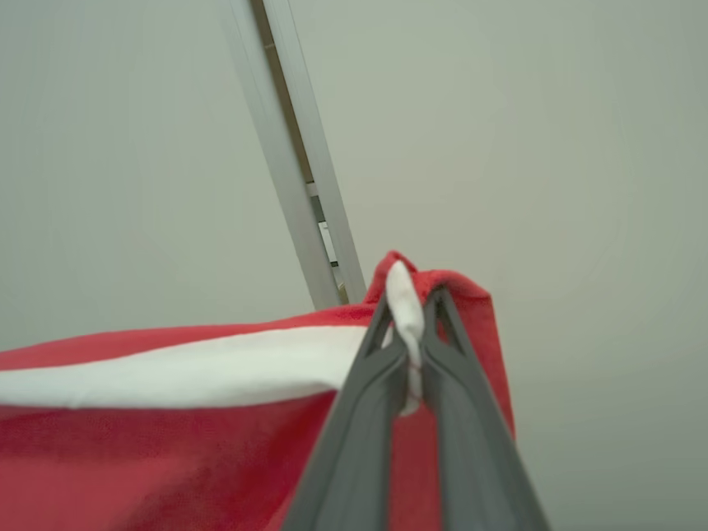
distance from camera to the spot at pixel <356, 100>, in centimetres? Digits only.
49.9

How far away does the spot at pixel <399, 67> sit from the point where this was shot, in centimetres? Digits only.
47.4

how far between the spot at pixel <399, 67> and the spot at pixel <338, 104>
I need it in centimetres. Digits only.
8.6

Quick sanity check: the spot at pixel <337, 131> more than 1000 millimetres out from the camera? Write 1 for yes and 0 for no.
0

